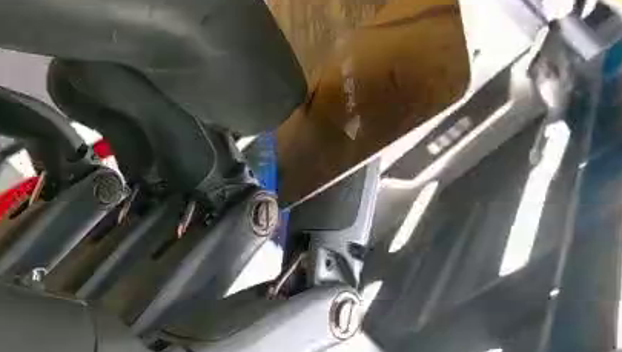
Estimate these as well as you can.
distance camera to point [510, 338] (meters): 3.8
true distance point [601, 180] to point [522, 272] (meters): 0.8
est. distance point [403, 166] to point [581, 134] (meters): 3.0
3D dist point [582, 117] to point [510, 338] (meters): 2.0
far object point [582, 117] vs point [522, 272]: point [582, 117]
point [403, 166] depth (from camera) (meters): 7.5
